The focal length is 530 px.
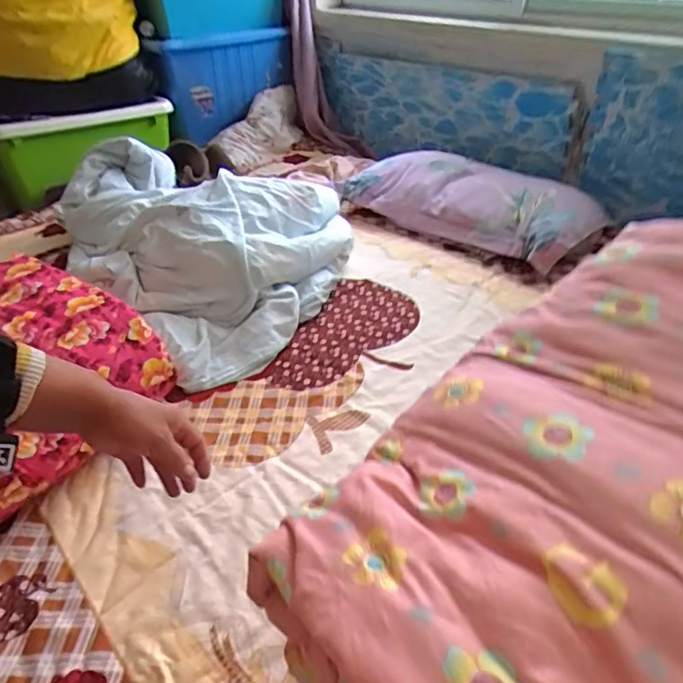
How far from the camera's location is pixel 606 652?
332mm

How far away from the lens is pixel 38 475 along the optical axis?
0.777 meters

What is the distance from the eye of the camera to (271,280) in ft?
3.565

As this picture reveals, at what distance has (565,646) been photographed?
0.340 metres

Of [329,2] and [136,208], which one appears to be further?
[329,2]

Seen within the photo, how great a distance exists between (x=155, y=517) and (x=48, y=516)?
0.165 meters

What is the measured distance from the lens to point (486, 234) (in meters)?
1.402

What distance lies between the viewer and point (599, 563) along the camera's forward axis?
36.3 cm

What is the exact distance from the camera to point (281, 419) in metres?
0.959

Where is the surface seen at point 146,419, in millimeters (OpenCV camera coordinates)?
(-192, 76, 525)

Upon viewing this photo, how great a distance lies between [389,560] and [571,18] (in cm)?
170.5

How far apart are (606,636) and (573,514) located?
0.083m

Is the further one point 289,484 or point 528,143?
point 528,143

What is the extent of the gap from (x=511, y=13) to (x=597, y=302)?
4.496 ft

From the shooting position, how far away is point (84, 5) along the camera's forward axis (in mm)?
1571

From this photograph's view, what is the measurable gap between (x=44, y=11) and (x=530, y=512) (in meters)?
1.801

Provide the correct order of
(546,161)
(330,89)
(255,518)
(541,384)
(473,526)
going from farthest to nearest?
1. (330,89)
2. (546,161)
3. (255,518)
4. (541,384)
5. (473,526)

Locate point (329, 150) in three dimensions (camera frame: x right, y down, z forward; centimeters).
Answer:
(-4.5, -69.7, 194.9)

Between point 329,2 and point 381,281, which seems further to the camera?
point 329,2

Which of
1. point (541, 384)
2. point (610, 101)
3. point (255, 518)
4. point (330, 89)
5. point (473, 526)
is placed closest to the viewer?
point (473, 526)

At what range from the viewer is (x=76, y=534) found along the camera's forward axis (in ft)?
2.559

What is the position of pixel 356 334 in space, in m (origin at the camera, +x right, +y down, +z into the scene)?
(0.033, -0.015, 1.148)

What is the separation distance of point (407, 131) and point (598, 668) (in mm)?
1918
